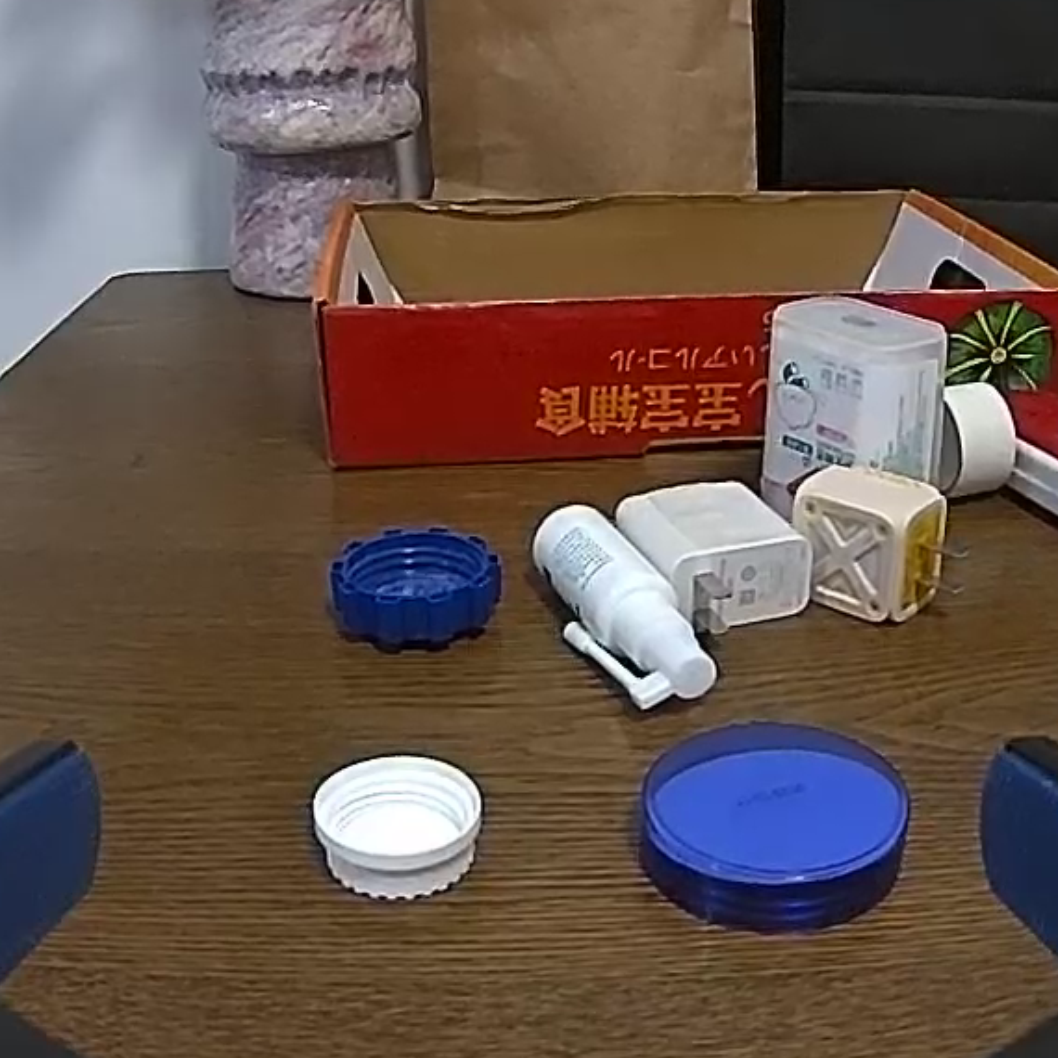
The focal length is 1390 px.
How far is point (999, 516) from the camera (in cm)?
51.7
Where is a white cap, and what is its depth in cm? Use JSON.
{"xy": [399, 826], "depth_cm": 31.9}
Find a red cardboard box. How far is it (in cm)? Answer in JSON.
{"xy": [683, 359], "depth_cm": 56.7}
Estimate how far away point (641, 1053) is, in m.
0.268
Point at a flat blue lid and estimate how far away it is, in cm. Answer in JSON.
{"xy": [774, 817], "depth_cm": 32.3}
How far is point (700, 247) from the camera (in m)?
0.786
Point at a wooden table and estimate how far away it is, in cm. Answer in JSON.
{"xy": [106, 580], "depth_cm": 47.7}
